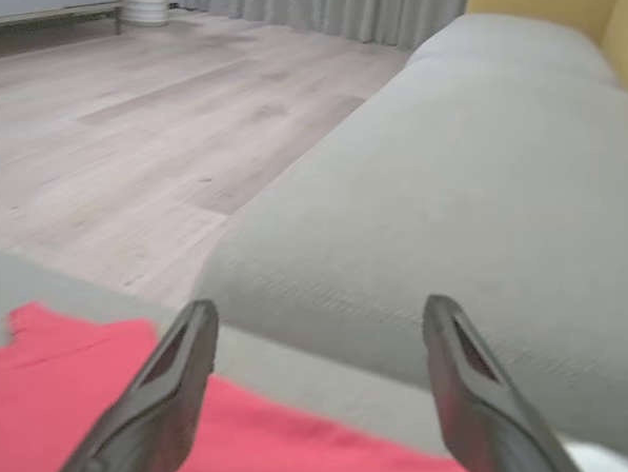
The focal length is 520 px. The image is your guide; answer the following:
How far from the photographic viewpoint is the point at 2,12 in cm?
212.0

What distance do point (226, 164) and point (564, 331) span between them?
1188 mm

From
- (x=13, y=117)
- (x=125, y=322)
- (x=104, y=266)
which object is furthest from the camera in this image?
(x=13, y=117)

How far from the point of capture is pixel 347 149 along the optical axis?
2.174ft

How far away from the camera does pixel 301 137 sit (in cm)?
172.8

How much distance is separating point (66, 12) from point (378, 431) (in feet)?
8.90

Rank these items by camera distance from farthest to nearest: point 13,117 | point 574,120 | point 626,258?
point 13,117, point 574,120, point 626,258

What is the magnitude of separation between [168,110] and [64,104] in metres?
0.34

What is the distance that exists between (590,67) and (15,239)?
142.6 centimetres

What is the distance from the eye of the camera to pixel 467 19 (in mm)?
2040

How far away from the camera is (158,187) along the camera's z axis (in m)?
1.31

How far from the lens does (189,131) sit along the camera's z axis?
1.67 m

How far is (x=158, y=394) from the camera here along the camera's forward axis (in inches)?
3.19

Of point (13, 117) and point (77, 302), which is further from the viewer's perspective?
point (13, 117)

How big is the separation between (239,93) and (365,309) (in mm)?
1813

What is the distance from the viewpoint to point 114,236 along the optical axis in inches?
43.04

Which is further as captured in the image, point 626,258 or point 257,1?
point 257,1

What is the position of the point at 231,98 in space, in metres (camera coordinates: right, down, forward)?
(-0.314, -0.524, 2.030)

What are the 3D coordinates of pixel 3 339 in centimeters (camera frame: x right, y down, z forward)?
(-17.2, 5.8, 28.3)

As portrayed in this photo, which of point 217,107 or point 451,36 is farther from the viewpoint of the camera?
point 217,107

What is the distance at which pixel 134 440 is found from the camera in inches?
2.88

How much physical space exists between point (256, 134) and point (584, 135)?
1115 mm

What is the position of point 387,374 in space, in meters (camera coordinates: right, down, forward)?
(0.059, 0.112, 0.411)
